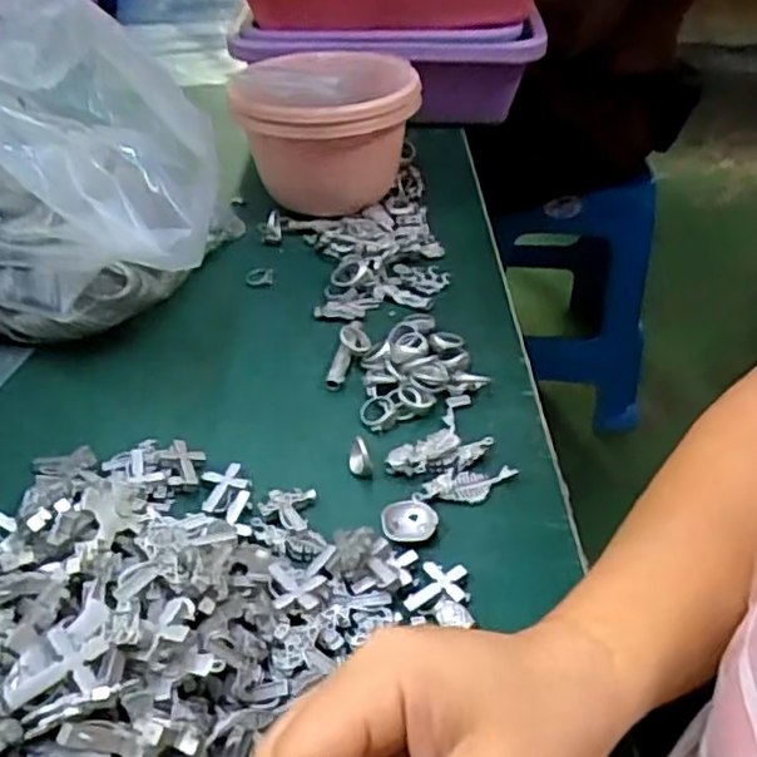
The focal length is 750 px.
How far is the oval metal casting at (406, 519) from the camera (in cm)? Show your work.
Opposite edges: (380, 522), (438, 522)
Physical size ~ 3.0 cm
Size in pixels = 438 - 380 = 58 px
Depth = focal length * physical size / size in pixels = 750 * 3.0 / 58 = 38.8 cm
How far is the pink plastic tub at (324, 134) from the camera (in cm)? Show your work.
Opposite edges: (229, 103), (422, 103)
Physical size ~ 15.6 cm
Size in pixels = 422 - 229 = 193 px
Depth = focal length * physical size / size in pixels = 750 * 15.6 / 193 = 60.6 cm
